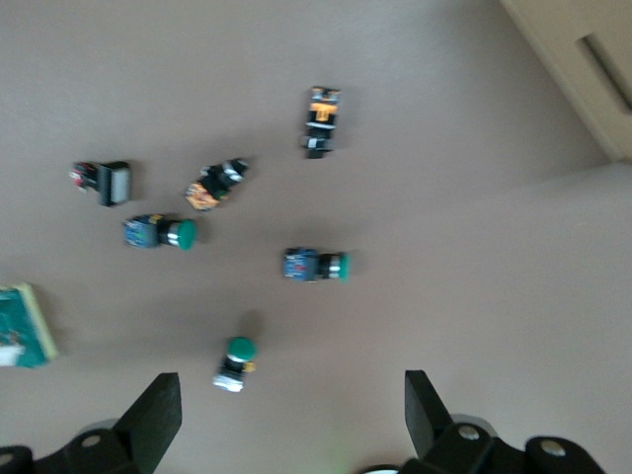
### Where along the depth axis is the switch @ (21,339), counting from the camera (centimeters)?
51.8 cm

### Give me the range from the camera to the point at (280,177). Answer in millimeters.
460 mm

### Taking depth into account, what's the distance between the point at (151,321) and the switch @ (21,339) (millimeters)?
172 mm

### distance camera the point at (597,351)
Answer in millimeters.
533 mm

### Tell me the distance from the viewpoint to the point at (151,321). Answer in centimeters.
54.1 cm

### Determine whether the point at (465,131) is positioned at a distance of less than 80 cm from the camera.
yes

